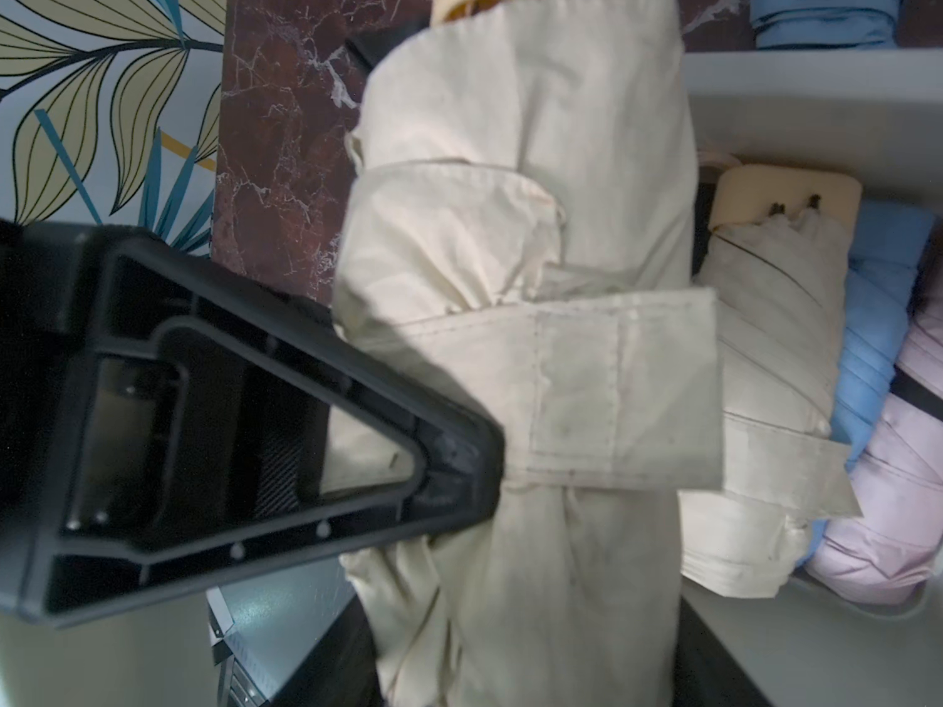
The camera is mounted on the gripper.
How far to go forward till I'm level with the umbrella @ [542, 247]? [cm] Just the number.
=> 0.8
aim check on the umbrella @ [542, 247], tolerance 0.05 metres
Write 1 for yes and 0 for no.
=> 0
